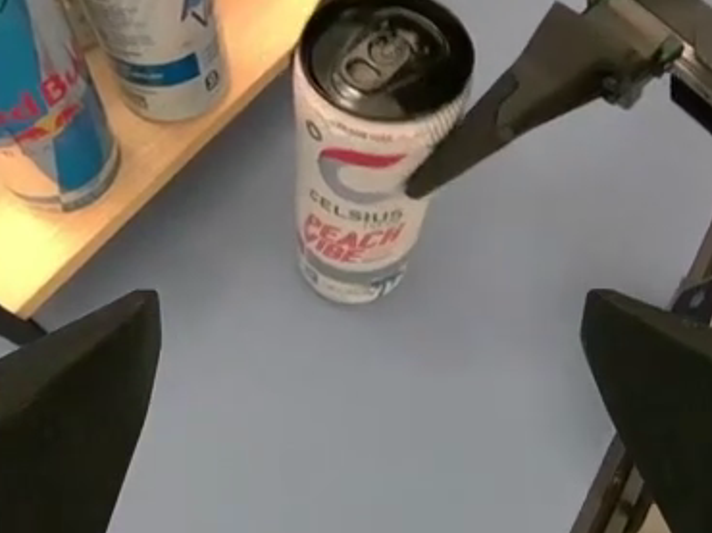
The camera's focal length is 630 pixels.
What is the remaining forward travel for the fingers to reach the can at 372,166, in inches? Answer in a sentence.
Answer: The axial distance from the jaws to the can at 372,166 is 3.5in.
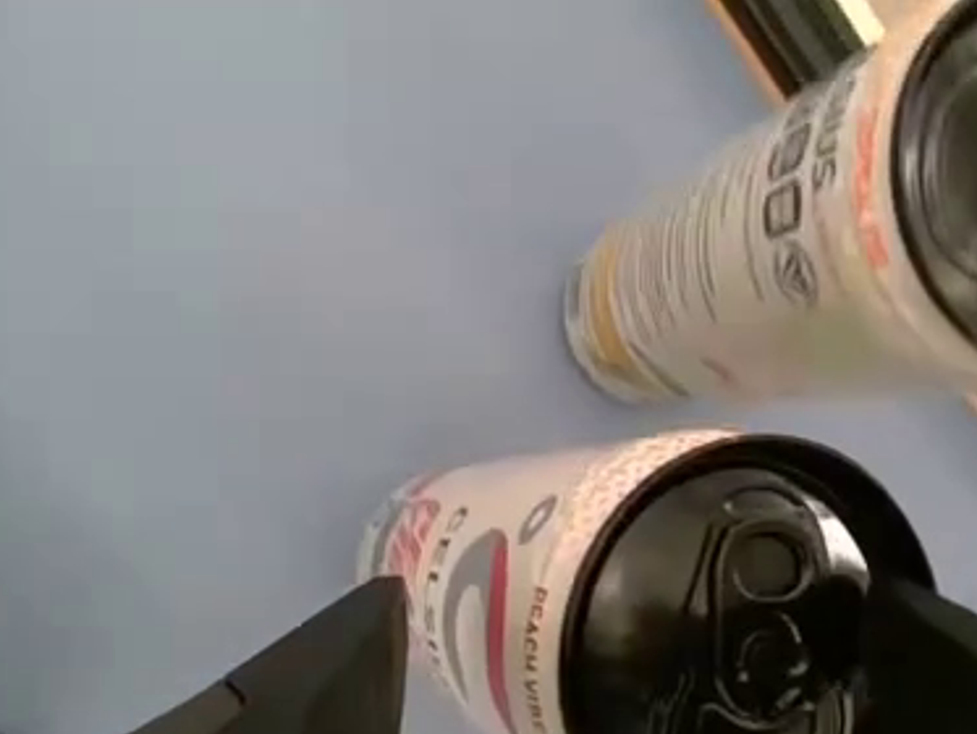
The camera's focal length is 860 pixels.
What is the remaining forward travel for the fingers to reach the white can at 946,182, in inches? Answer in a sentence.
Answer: The axial distance from the jaws to the white can at 946,182 is 0.9in.
